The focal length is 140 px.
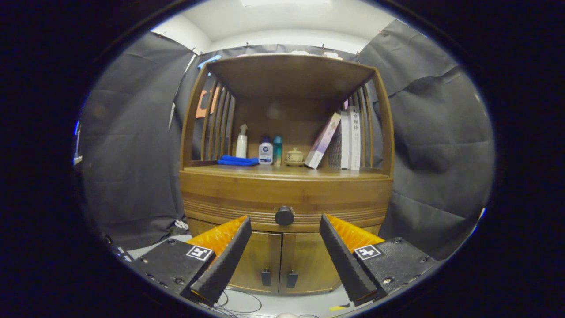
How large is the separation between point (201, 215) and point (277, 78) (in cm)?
56.0

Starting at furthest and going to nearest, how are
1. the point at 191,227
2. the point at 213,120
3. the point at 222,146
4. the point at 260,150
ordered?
1. the point at 260,150
2. the point at 222,146
3. the point at 213,120
4. the point at 191,227

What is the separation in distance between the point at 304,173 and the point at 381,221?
10.39 inches

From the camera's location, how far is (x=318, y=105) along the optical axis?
63.3 cm

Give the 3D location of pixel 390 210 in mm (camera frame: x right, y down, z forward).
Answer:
(704, 385, 702)

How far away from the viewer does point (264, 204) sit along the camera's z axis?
0.283 m

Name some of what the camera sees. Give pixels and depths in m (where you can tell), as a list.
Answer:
- wooden cabinet (286, 186): 0.283 m
- countertop (247, 171)
- small pot (294, 156): 0.559 m
- round drawer knob (284, 216): 0.244 m

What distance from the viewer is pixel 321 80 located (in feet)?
1.425

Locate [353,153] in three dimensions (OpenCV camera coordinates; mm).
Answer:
(232, -32, 454)

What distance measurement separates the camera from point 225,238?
9.3cm

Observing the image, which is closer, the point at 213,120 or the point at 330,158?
the point at 213,120

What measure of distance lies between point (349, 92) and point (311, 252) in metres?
0.674

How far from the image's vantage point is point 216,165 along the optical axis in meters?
0.450

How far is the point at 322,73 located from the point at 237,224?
1.716 ft

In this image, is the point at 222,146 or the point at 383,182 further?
the point at 222,146

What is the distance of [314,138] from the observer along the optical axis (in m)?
0.635

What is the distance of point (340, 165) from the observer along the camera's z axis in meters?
0.481

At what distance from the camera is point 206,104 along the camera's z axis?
0.897m
